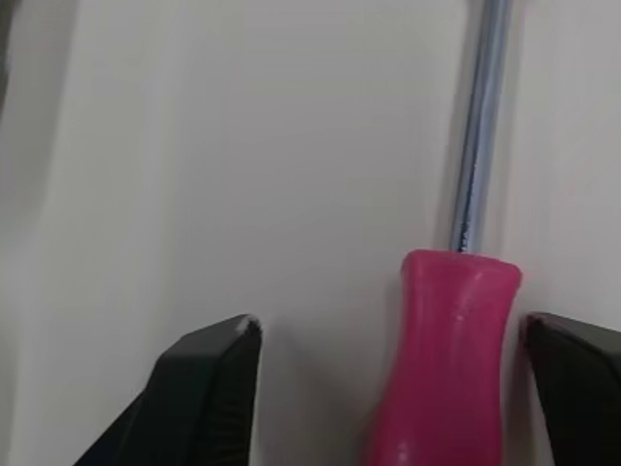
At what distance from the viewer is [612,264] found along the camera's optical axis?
98mm

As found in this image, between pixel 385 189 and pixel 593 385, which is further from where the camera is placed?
pixel 385 189

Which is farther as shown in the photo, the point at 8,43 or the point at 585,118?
the point at 8,43

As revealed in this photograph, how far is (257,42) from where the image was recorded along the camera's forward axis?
0.122m

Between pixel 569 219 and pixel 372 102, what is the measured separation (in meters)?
0.040

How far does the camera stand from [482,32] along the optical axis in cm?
11.0

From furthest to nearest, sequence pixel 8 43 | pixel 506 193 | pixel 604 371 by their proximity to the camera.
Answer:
pixel 8 43 → pixel 506 193 → pixel 604 371

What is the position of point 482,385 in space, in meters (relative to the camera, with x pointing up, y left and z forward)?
(-0.022, -0.025, 0.087)

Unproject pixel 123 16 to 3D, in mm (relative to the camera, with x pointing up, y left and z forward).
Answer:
(43, 37, 129)

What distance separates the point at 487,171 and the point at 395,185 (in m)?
0.016

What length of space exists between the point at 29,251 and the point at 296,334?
0.053 meters

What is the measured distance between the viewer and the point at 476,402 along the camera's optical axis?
0.086 metres

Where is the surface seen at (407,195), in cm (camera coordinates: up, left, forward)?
(0.6, -1.7, 10.8)

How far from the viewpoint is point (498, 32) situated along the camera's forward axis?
109 mm

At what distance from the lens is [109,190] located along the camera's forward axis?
0.119 meters

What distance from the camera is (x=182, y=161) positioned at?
118 mm

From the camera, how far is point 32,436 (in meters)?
0.109

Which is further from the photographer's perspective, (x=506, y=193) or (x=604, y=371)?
(x=506, y=193)

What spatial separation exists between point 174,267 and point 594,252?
71 mm

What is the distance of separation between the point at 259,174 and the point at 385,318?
34 mm

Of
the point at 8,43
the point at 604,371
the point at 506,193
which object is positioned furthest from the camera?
the point at 8,43

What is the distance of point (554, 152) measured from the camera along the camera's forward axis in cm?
10.4
